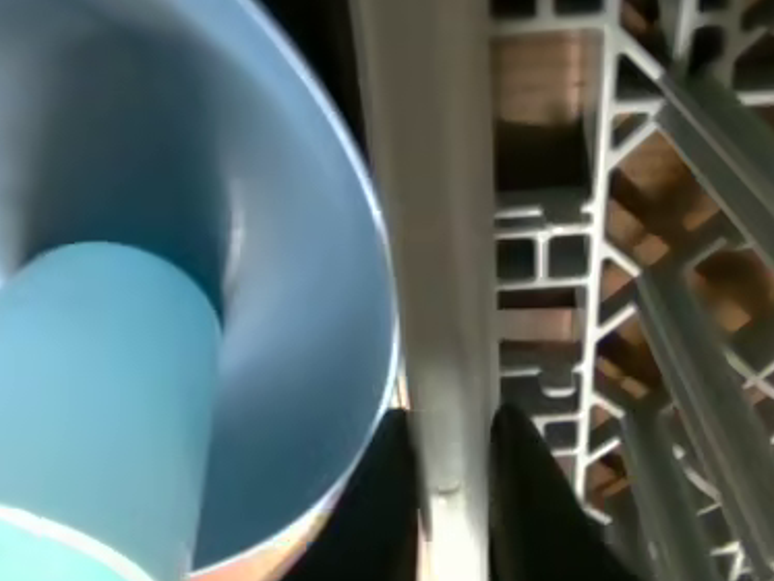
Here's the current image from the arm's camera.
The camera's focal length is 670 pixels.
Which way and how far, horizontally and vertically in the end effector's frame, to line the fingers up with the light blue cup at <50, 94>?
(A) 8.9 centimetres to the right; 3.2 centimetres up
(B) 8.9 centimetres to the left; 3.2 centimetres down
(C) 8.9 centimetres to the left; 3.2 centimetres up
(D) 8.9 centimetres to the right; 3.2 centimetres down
(C)
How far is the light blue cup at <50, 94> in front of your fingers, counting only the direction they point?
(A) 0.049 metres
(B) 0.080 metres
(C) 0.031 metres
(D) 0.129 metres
(B)
